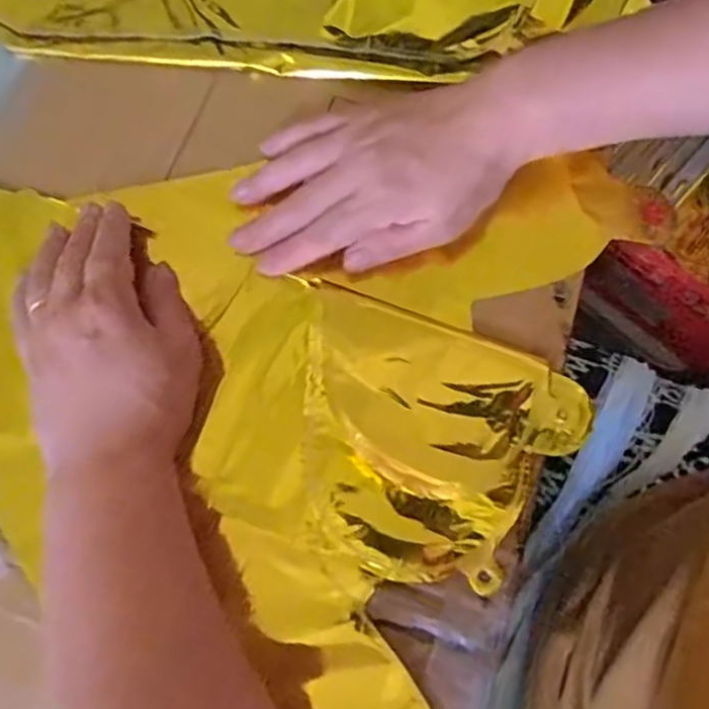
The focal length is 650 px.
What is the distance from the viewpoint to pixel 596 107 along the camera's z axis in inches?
12.25

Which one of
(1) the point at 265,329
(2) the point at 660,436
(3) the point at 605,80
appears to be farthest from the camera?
(2) the point at 660,436

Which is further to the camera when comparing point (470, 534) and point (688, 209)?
point (688, 209)

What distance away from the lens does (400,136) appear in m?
0.320

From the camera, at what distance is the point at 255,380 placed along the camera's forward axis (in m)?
0.355

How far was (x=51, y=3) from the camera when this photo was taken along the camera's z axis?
418 millimetres

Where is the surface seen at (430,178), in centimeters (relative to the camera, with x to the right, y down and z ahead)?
(3.9, -8.9, 31.6)

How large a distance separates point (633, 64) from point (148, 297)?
0.888 ft

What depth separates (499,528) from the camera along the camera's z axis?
317 mm

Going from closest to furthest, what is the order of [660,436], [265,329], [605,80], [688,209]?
[605,80]
[265,329]
[660,436]
[688,209]

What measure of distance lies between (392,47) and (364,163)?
114 millimetres

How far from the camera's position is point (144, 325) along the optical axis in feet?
1.061

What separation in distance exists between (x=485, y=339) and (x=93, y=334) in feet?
0.636

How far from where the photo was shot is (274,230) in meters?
0.356

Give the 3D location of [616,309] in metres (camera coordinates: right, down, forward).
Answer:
(0.324, -0.056, 0.779)

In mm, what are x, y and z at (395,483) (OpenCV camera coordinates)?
(21, 61, 317)

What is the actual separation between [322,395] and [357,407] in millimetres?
19

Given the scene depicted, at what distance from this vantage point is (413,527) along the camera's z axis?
0.323 m

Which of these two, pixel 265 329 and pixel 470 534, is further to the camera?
pixel 265 329

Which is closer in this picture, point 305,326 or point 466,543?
point 466,543

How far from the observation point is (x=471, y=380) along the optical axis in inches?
13.22

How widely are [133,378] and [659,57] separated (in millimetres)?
296

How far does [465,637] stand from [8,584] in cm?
21.8
